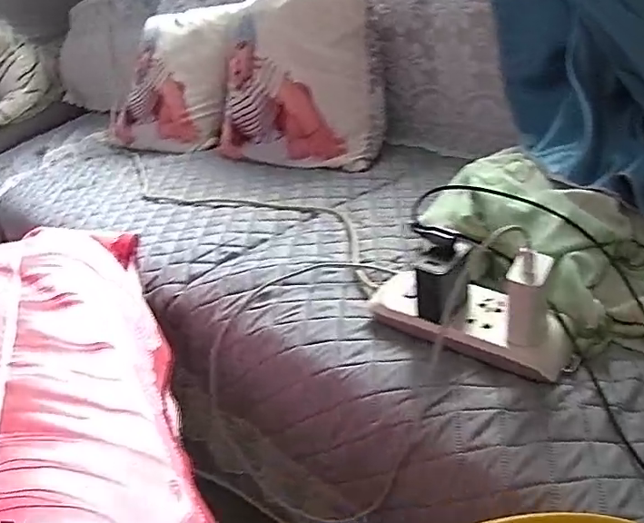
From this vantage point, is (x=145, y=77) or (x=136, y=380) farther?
(x=145, y=77)

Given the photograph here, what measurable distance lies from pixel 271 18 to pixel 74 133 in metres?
0.972

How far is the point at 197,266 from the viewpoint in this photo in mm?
727

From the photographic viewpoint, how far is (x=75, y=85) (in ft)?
6.804

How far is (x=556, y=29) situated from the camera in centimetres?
68.9

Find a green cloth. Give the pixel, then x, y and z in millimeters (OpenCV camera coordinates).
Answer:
(581, 233), at (267, -41, 528)

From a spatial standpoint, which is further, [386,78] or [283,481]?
[386,78]

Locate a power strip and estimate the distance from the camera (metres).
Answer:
(472, 324), 0.496 metres

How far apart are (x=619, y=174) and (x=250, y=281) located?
1.479ft

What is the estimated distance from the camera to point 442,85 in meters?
0.958

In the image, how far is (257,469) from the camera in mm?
607

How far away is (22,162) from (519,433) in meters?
1.678

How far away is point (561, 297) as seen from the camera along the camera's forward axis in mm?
490

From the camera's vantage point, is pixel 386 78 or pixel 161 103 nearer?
pixel 386 78

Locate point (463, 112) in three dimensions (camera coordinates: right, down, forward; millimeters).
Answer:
(257, -266, 942)

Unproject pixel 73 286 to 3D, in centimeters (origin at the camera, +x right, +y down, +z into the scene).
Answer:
(-23.1, 1.8, 48.7)

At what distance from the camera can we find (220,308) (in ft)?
2.089

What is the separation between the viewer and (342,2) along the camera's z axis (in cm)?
94.0

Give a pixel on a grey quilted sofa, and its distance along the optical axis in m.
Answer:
(354, 379), 0.492 m

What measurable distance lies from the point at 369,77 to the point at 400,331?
594 millimetres
